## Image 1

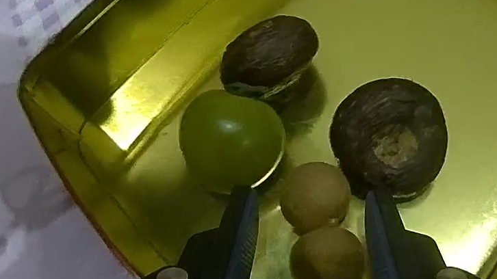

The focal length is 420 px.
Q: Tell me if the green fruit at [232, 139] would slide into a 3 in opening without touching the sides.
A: yep
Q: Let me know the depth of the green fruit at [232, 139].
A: Roughly 5.3 in.
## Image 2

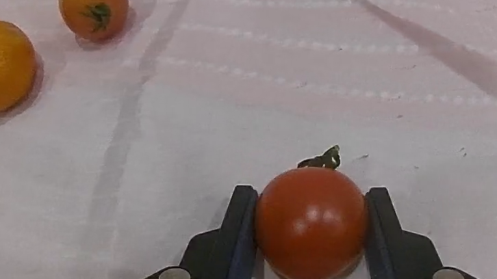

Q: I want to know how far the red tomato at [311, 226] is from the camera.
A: 3.9 in from the camera.
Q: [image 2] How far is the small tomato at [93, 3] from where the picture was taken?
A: The camera is 5.9 in from the small tomato at [93, 3].
